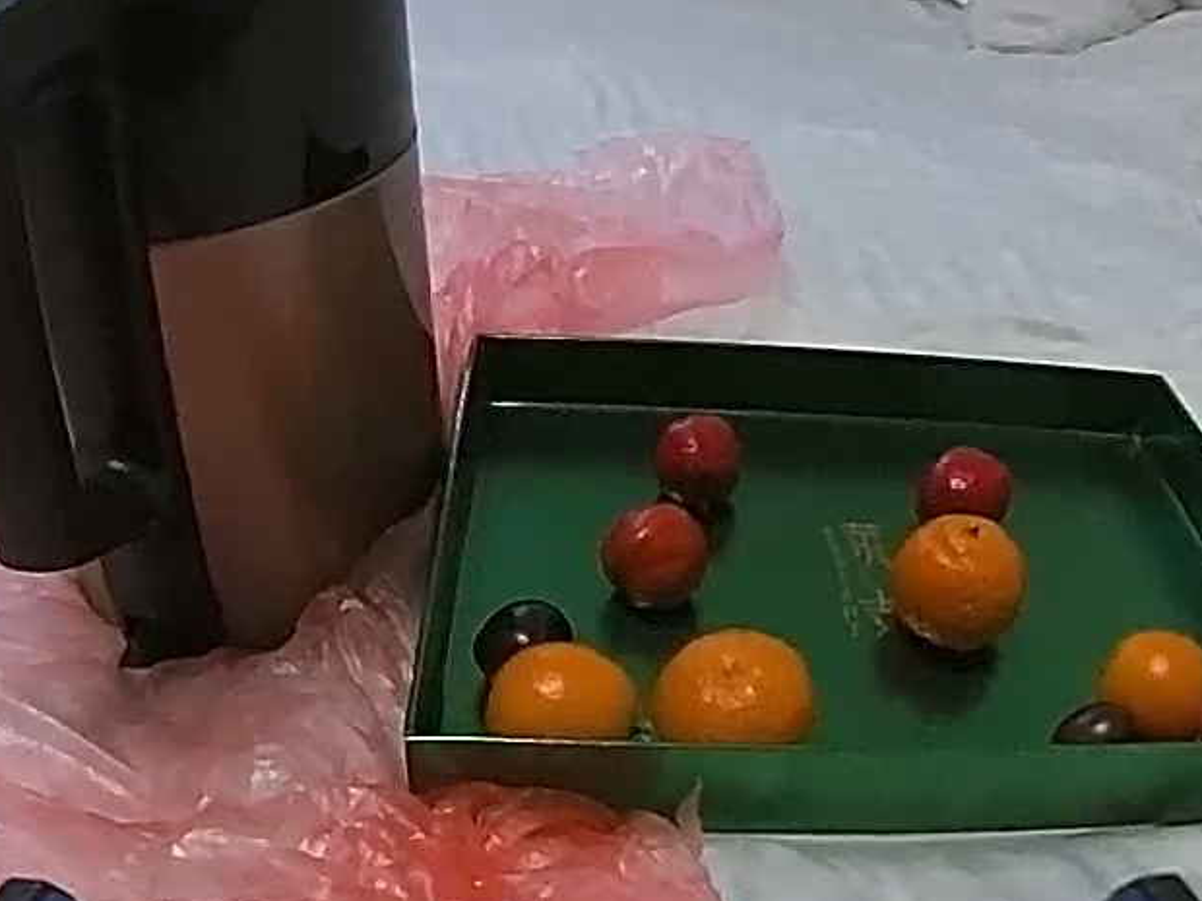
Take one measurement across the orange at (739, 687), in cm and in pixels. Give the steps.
Physical size ≈ 4.4 cm
Edges: (652, 687), (811, 687)
Size in the image = 811 - 652 = 159 px
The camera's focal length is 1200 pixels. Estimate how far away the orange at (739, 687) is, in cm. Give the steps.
Distance from the camera = focal length · physical size / size in the image = 1200 · 4.4 / 159 = 33.2 cm
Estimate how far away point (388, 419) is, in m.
0.374
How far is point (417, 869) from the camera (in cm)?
27.4
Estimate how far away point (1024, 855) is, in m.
0.311
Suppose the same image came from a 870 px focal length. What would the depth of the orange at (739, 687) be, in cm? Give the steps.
Distance from the camera = focal length · physical size / size in the image = 870 · 4.4 / 159 = 24.1 cm
